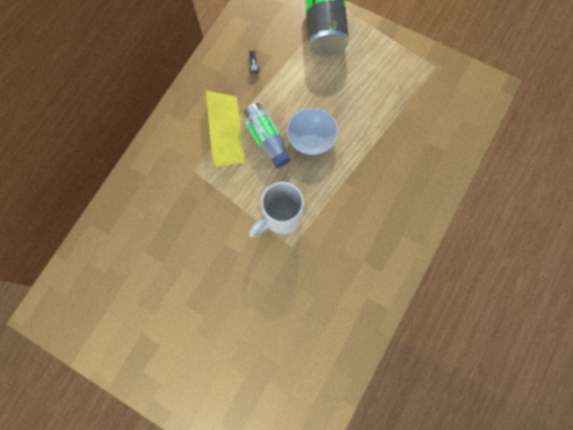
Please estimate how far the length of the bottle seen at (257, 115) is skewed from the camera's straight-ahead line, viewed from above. Approx. 27°.
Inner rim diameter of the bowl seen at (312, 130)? Approx. 8.4 cm.
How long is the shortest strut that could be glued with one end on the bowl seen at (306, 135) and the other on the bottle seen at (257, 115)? Approx. 0.9 cm.
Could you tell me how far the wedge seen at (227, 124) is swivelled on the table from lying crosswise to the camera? Approx. 83°.
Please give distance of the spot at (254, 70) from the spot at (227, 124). Approx. 11.7 cm.
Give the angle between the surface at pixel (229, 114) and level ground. Approx. 36°.
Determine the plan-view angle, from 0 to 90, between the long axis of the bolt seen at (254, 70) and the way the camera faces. Approx. 5°.
